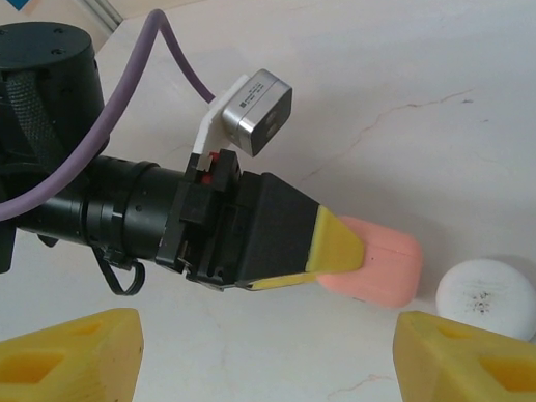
The jaws are nearer to one of the disc at 489,297 and the case at 386,262, namely the case.
